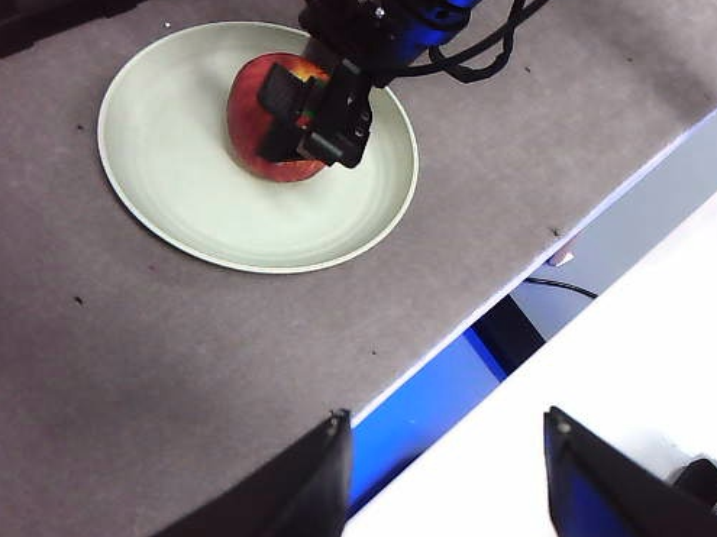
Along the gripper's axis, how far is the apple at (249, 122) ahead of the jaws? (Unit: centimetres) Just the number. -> 30.1
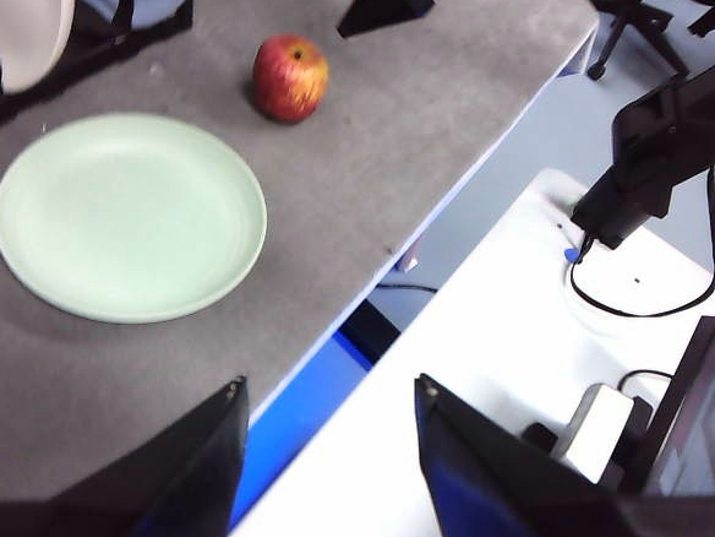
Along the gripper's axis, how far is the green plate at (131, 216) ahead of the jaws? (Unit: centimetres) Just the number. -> 32.9
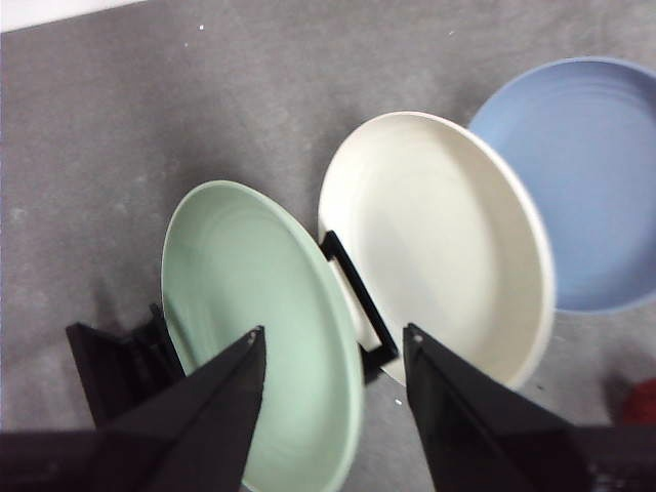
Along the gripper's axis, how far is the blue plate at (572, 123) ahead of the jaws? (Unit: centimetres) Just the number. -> 27.9
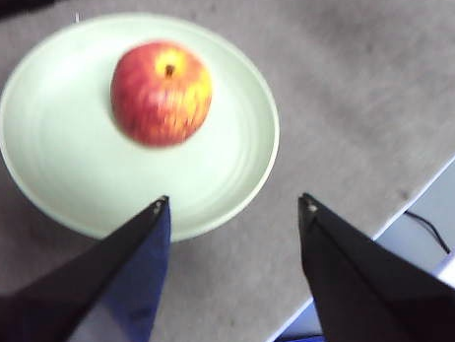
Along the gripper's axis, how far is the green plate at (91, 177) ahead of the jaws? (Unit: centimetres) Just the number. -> 16.6
